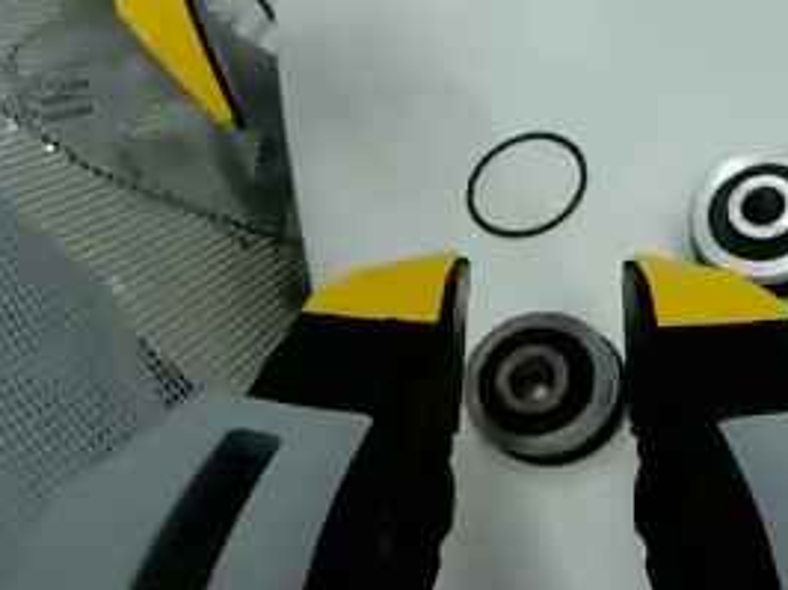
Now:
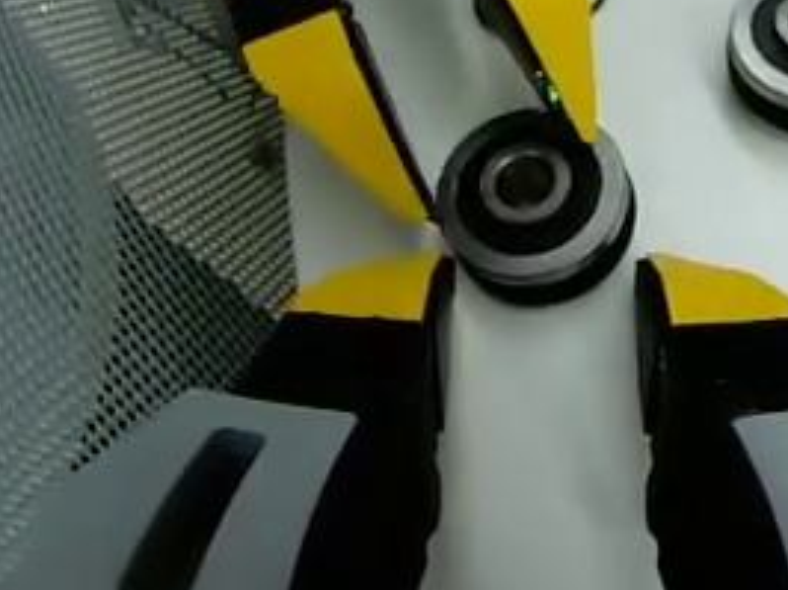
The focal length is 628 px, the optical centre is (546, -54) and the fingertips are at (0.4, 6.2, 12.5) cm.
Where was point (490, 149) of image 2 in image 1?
[501, 351]
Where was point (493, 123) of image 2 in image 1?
[502, 327]
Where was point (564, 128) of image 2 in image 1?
[559, 332]
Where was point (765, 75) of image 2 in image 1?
[725, 259]
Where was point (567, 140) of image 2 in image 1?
[565, 344]
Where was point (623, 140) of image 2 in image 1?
[609, 322]
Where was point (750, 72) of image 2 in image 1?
[712, 258]
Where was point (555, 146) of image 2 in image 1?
[555, 348]
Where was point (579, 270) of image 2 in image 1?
[581, 438]
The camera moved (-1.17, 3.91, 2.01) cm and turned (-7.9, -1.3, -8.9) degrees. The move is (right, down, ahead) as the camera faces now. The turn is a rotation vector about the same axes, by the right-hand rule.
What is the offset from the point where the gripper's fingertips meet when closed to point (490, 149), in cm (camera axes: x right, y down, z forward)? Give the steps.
Match in image 1: (501, 351)
Lens distortion: too large to triangulate
Depth ≈ 13.3 cm
Right of the camera ≈ -1.2 cm
Down from the camera ≈ 4.5 cm
From the fingertips = (right, down, depth) - fingertips = (-1.2, 4.5, 13.3) - (0.4, 6.2, 12.5) = (-1.6, -1.7, 0.8) cm
Between the fingers? maybe
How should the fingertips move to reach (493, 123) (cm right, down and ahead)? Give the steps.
Match in image 1: (502, 327)
Lens distortion: too large to triangulate
Depth ≈ 13.9 cm
Right of the camera = (x - centre x) * depth / focal length = (493 - 546) * 13.9 / 628 = -1.2 cm
Down from the camera = (y - centre y) * depth / focal length = (123 - (-54)) * 13.9 / 628 = 3.9 cm
From the fingertips = (right, down, depth) - fingertips = (-1.2, 3.9, 13.9) - (0.4, 6.2, 12.5) = (-1.6, -2.3, 1.4) cm
Between the fingers? no
